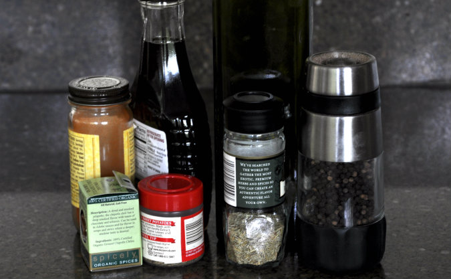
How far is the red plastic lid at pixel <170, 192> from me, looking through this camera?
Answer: The red plastic lid at pixel <170, 192> sits about 701 mm away.
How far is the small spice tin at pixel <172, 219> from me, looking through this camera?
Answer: The small spice tin at pixel <172, 219> sits about 699 mm away.
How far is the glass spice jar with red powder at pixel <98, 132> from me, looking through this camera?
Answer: The glass spice jar with red powder at pixel <98, 132> sits about 729 mm away.
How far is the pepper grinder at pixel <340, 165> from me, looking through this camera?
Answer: The pepper grinder at pixel <340, 165> sits about 685 mm away.
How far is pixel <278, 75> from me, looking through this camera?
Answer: Pixel <278, 75> sits about 713 mm away.
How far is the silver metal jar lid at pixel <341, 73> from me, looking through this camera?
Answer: The silver metal jar lid at pixel <341, 73> sits about 664 mm away.
